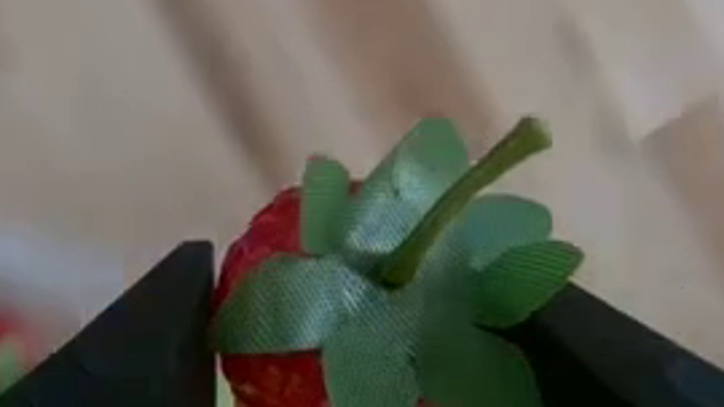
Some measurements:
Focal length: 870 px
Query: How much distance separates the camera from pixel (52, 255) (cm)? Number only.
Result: 28.3
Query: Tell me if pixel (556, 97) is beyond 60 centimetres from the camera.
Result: No.
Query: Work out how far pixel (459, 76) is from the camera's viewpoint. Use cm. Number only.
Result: 31.6
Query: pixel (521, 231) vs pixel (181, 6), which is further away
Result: pixel (181, 6)
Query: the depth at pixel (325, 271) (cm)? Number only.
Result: 8.9
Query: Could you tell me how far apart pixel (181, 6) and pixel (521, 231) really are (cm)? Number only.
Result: 22.4
